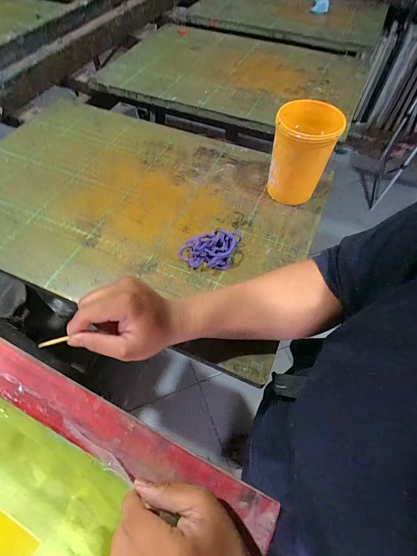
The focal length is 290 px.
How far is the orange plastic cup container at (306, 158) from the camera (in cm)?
43.6
